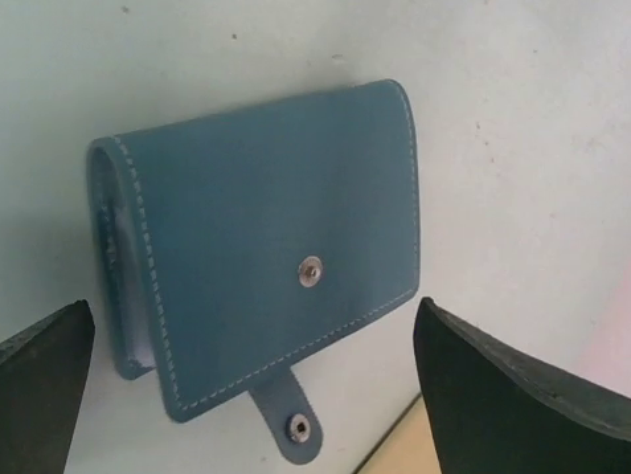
the wallet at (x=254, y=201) forward offset from the fingertips along the gripper's axis: 2 centimetres
